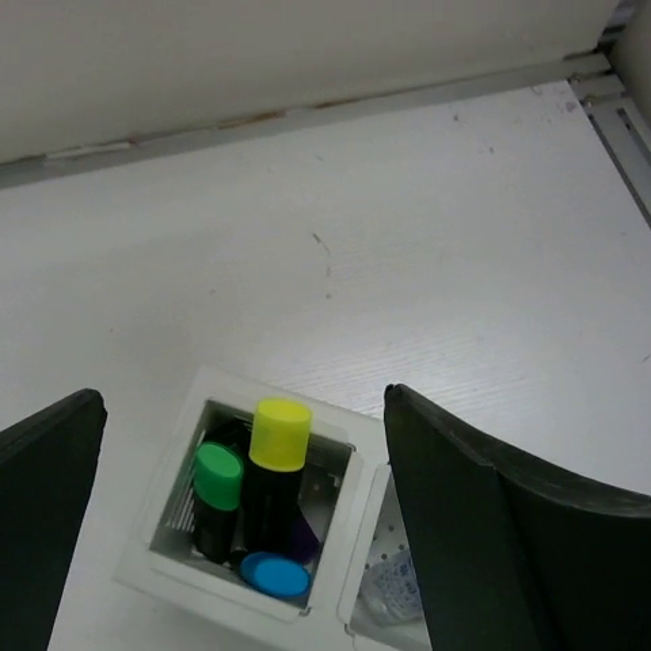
How far forward along the tool axis does the yellow cap near [281, 431] sit relative to the gripper's fingertips? Roughly is fine.

4 centimeters

The green cap near [219, 478] within 7 centimeters of the fingers' ends?

No

How far are the tips of the gripper jaws from the blue cap near [274, 575]? Roughly is fine.

11 centimeters

Must the end effector translate rightward to align with the yellow cap near [281, 431]?

Yes

